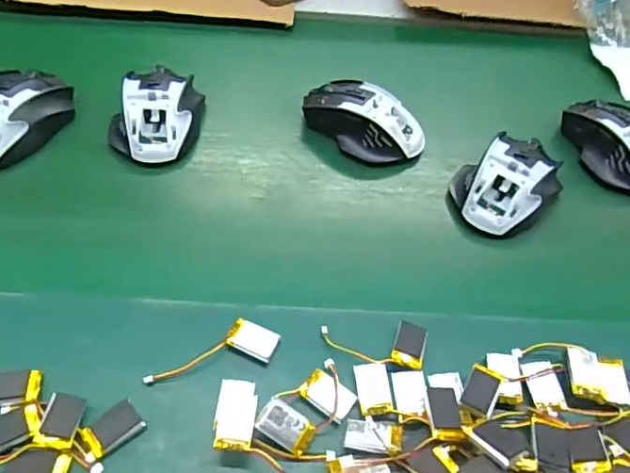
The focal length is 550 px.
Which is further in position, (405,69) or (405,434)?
(405,69)

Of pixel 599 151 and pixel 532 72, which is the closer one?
pixel 599 151

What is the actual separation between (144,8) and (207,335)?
0.430 m

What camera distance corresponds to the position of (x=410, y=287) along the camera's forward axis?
47.9cm

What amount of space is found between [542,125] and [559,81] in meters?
0.063

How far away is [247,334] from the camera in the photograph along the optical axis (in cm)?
35.3

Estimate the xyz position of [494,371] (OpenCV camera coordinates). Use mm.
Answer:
(114, 86, 346)

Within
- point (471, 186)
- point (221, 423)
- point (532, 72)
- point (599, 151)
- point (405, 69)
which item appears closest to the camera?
point (221, 423)

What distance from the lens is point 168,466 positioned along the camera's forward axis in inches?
12.12

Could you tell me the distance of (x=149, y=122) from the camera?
1.537ft

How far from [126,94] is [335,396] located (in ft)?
1.016

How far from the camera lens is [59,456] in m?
0.302

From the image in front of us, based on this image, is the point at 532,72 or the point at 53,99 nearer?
the point at 53,99

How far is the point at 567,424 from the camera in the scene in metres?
0.331

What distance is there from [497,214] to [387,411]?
19.9cm

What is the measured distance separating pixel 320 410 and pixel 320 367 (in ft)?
0.095

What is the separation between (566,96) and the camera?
26.59 inches

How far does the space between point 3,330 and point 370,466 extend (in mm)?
248

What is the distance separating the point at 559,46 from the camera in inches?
25.83

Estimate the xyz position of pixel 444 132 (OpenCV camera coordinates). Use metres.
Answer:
(0.196, -0.158, 0.829)

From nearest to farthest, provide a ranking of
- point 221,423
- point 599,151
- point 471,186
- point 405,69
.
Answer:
point 221,423 < point 471,186 < point 599,151 < point 405,69

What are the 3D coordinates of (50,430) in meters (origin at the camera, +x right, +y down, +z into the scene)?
(-0.148, 0.108, 0.305)

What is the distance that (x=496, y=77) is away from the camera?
2.426 ft
